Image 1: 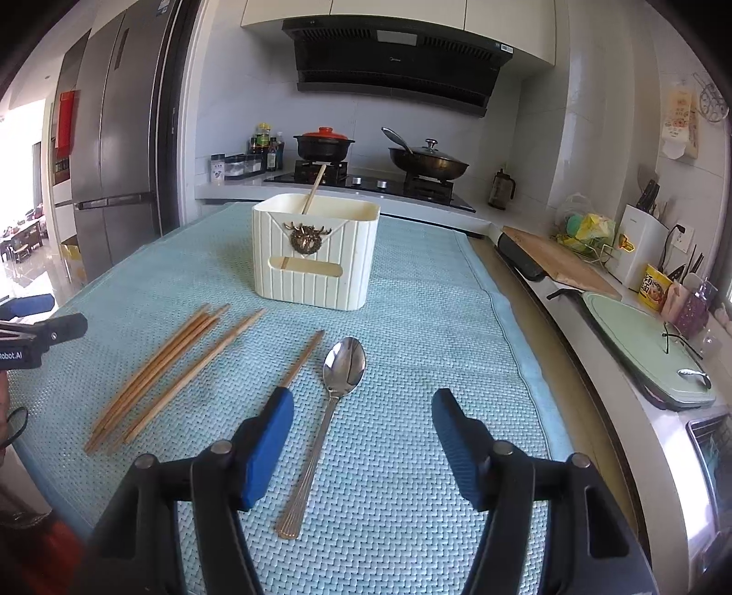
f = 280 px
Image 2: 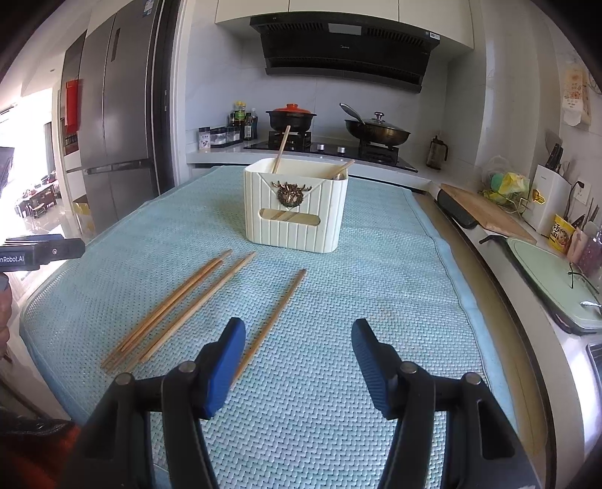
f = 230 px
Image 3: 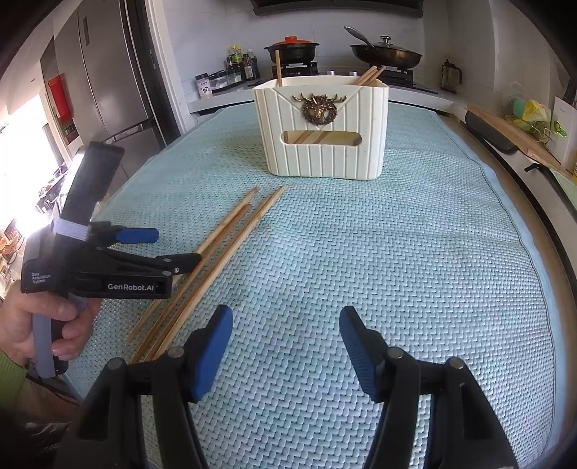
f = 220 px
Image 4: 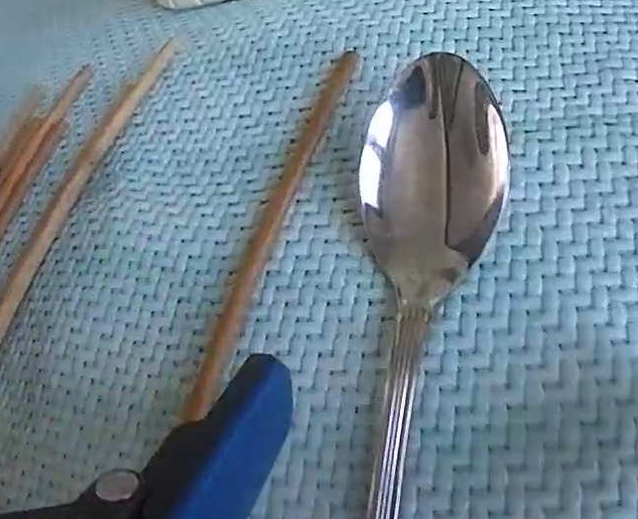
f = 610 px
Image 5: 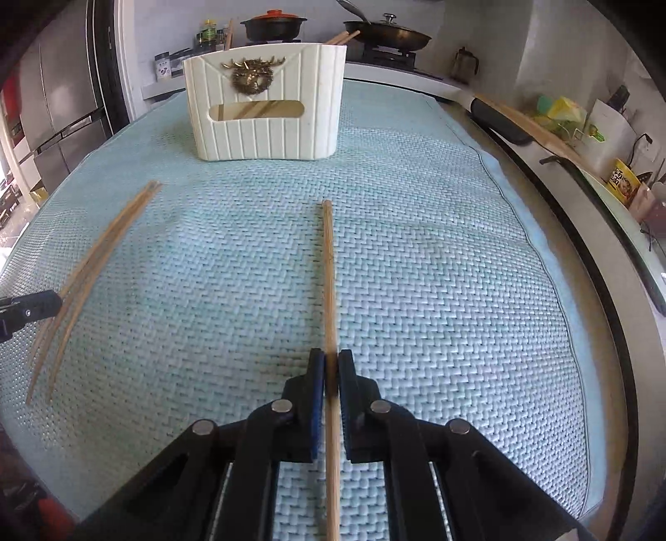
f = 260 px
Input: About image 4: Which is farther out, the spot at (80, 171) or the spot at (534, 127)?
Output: I'd go with the spot at (80, 171).
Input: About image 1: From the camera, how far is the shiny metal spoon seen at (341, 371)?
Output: Around 0.266 meters.
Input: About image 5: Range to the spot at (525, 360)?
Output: That's 0.133 meters.
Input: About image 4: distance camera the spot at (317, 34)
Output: Roughly 0.216 meters.
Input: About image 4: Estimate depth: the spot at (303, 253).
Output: Close to 0.171 meters.
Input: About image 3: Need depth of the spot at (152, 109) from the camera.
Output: The camera is 0.692 meters from the spot at (152, 109).
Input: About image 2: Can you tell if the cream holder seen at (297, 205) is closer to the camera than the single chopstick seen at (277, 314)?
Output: No
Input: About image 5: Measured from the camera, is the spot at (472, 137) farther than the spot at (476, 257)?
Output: Yes
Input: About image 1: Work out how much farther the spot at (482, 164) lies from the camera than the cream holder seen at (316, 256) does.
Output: 0.816 meters behind.
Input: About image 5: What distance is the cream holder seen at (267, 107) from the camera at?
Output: 0.194 meters or so.
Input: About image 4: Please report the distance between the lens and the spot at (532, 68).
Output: 0.179 meters or so.
